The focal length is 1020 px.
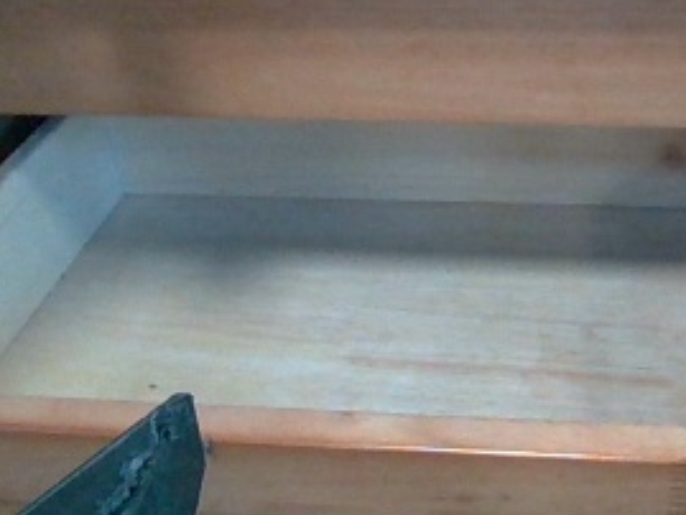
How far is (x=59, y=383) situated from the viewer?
479mm

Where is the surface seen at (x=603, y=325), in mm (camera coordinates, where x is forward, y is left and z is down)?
(466, -121, 32)

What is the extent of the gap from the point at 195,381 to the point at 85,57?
14.7 centimetres

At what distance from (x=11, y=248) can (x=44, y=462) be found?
0.21 metres

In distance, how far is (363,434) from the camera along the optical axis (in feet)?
0.93

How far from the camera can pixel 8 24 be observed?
0.44 metres

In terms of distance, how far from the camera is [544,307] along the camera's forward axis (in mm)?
481

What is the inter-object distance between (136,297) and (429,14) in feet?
0.73

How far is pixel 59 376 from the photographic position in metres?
0.48

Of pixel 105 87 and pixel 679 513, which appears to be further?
pixel 105 87

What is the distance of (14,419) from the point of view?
1.011ft

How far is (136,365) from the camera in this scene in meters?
0.48

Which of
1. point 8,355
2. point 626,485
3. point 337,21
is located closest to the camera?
point 626,485

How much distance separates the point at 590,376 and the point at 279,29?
7.79 inches

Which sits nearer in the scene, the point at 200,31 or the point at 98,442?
the point at 98,442

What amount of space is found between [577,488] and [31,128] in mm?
357

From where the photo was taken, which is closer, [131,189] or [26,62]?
[26,62]

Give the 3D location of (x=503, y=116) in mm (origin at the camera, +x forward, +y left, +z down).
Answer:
(405, -65, -57)

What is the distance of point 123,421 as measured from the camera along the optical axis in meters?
0.30

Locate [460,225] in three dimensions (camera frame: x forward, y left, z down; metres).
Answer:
(0.543, -0.063, -0.017)

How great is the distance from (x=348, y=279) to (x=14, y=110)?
0.17 metres

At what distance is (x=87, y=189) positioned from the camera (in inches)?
22.22

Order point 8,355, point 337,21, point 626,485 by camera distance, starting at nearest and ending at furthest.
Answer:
point 626,485 < point 337,21 < point 8,355
